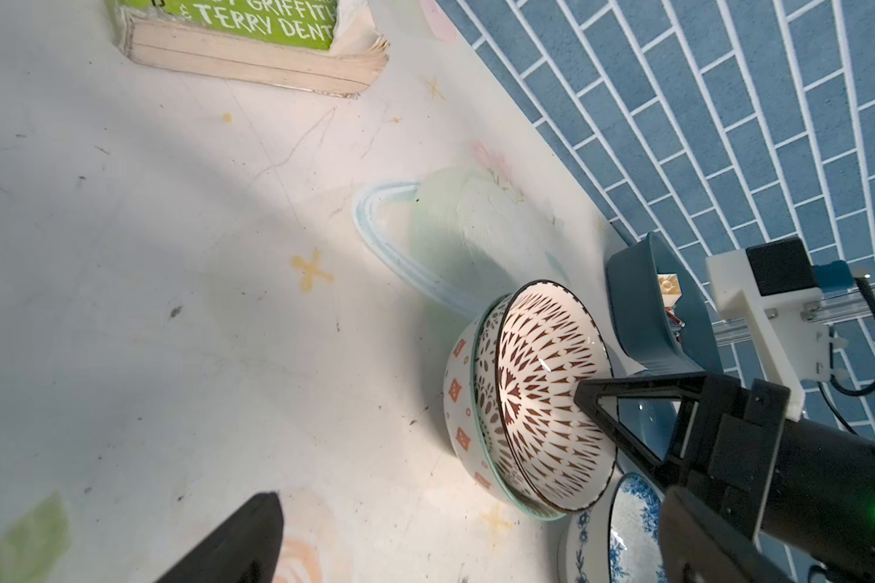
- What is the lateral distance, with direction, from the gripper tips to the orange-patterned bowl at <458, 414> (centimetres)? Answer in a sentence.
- Taken left-right from the claw, the orange-patterned bowl at <458, 414> is located 0.5 centimeters left.
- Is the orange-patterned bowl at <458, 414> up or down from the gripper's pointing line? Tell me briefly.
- Shift down.
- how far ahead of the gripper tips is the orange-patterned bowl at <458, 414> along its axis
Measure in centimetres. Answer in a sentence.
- The forward distance from the fingertips along the gripper's pointing direction to the orange-patterned bowl at <458, 414> is 8.4 centimeters.
